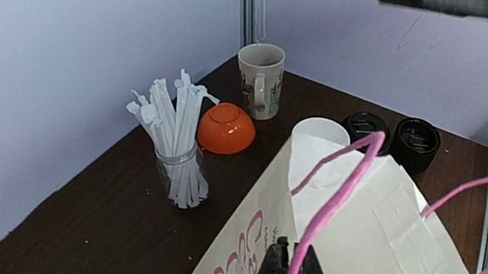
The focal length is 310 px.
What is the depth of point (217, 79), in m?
0.770
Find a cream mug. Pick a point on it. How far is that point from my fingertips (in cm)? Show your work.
Where the fingertips would meet: pixel (291, 256), depth ≈ 9.3 cm
Cream mug: pixel (253, 61), depth ≈ 62.9 cm
Ahead = object depth - fingertip depth = 62.9 - 9.3 = 53.6 cm
Right of the fingertips ≈ -7.1 cm
Down from the fingertips ≈ -12.3 cm
Total distance = √(ahead² + right² + down²) = √(53.6² + (-7.1)² + (-12.3)²) = 55.4 cm
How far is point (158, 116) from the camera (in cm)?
33.9
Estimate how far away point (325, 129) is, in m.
0.479
